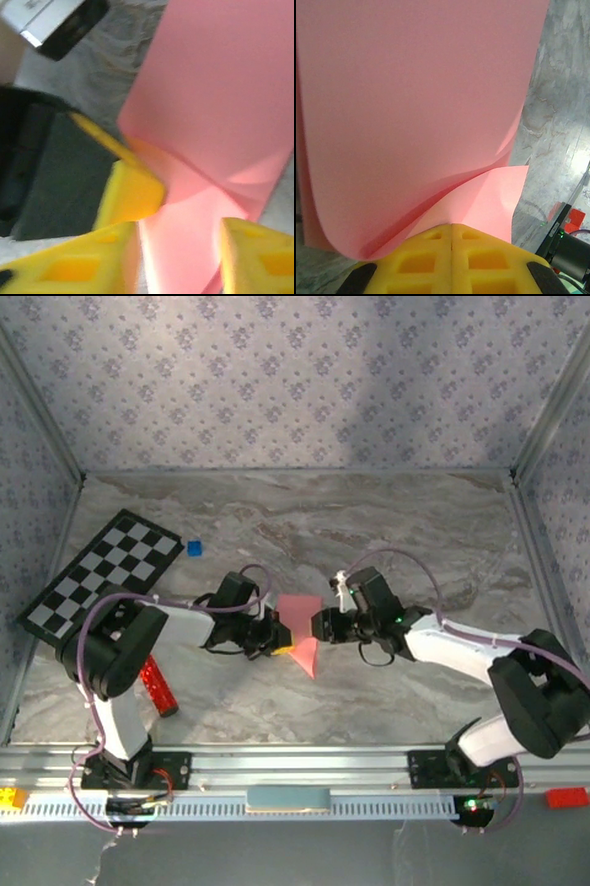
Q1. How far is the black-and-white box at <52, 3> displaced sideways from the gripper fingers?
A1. Left 5.6 centimetres

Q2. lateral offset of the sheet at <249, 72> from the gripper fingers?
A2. Right 3.5 centimetres

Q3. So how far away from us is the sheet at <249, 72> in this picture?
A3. 15.6 centimetres

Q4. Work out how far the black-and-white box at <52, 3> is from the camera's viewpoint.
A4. 14.0 centimetres

